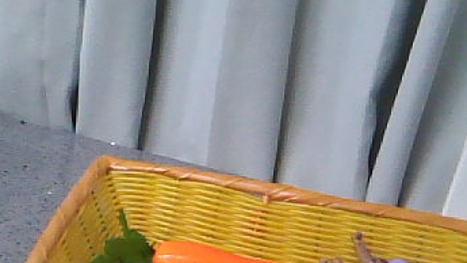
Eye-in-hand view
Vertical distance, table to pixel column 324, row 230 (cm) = 4.6
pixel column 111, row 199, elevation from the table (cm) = 4.0
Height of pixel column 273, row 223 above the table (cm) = 4.2
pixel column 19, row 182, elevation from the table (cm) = 0.0
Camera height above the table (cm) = 31.6
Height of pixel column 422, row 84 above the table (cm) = 15.1
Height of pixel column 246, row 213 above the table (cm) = 4.5
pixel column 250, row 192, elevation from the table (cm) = 6.1
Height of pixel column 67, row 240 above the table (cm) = 5.3
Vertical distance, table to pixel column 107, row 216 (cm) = 3.4
